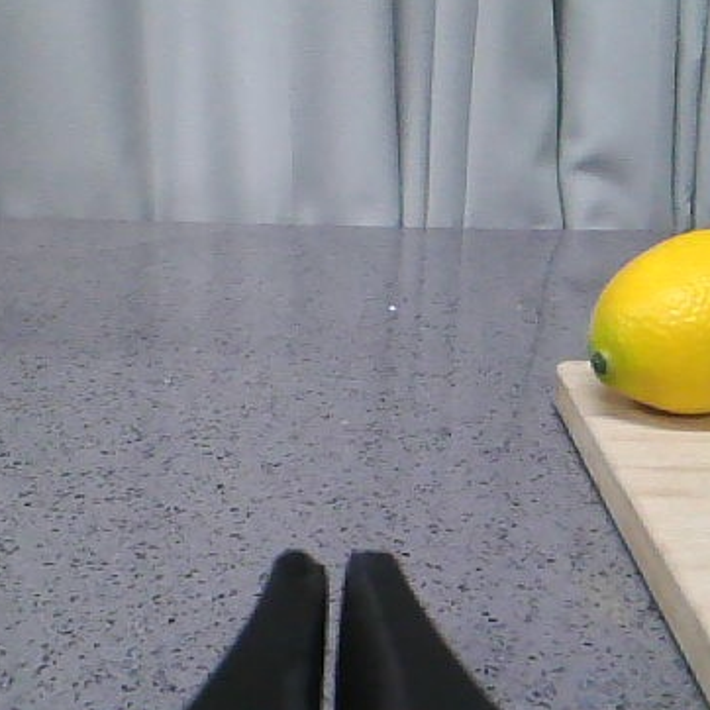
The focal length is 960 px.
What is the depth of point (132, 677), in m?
0.253
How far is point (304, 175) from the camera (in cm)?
72.7
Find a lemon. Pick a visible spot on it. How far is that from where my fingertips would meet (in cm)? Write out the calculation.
Where the fingertips would meet: pixel (333, 622), depth ≈ 11.6 cm
Lemon: pixel (701, 320), depth ≈ 33.7 cm
Ahead = object depth − fingertip depth = 33.7 − 11.6 = 22.1 cm
Right of the fingertips ≈ 12.7 cm
Down from the fingertips ≈ -4.2 cm
Distance = √(ahead² + right² + down²) = √(22.1² + 12.7² + (-4.2)²) = 25.8 cm
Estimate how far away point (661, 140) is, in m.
0.706
